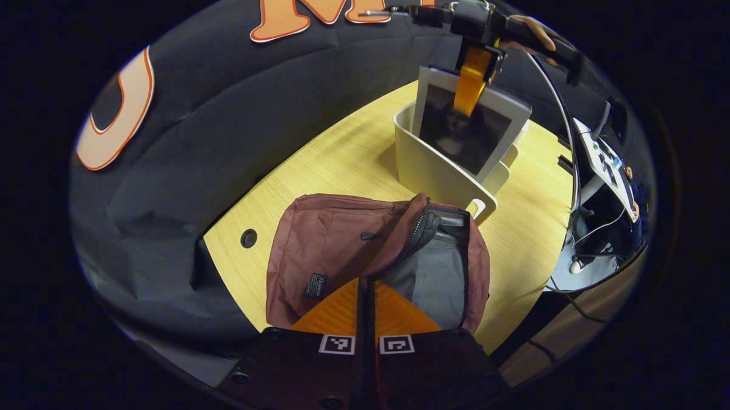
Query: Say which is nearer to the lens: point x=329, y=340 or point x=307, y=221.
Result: point x=329, y=340
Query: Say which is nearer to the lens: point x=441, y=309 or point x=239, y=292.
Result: point x=441, y=309
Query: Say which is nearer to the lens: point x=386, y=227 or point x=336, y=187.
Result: point x=386, y=227
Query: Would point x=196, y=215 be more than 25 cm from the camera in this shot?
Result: Yep.
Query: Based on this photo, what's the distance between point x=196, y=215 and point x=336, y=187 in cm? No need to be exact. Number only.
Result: 38
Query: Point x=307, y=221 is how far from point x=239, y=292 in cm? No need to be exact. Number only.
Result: 28
